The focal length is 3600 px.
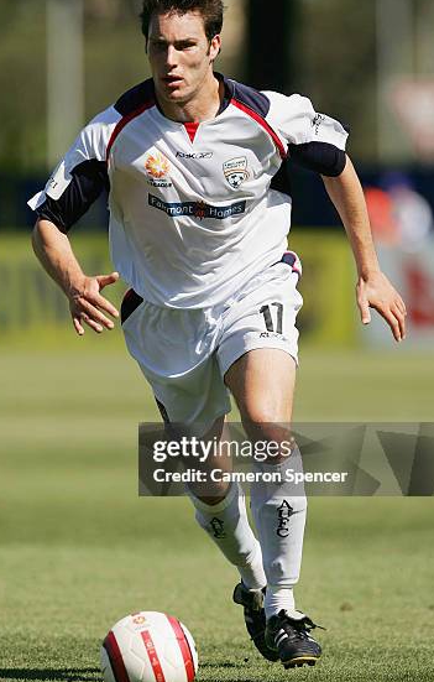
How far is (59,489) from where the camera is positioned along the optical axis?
83.9ft

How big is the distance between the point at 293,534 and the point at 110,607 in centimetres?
365

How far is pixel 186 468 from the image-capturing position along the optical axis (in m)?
14.0

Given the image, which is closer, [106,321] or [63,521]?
[106,321]

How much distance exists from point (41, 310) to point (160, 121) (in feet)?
119

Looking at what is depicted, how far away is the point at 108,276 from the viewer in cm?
1265

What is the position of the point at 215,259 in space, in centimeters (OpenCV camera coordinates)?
(0, -31, 1375)

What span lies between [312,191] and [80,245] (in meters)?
12.9

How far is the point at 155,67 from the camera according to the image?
1320cm

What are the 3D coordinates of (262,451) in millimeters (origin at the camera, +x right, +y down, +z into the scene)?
(164, 395, 12900)

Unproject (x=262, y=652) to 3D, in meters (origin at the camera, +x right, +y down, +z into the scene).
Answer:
(0.17, 1.18, 13.60)

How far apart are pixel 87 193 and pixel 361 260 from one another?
3.56ft

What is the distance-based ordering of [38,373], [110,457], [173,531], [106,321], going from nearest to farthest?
[106,321] → [173,531] → [110,457] → [38,373]

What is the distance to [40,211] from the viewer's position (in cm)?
1346

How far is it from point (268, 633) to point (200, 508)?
1.35 meters

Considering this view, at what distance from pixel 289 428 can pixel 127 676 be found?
4.71ft

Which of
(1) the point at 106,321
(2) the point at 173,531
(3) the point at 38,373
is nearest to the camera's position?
(1) the point at 106,321

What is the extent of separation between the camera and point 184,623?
51.3 ft

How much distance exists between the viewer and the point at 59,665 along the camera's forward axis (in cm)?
1347

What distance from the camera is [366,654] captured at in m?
13.9

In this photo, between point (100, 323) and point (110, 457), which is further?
point (110, 457)

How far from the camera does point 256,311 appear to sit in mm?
13453

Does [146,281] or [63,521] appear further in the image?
[63,521]
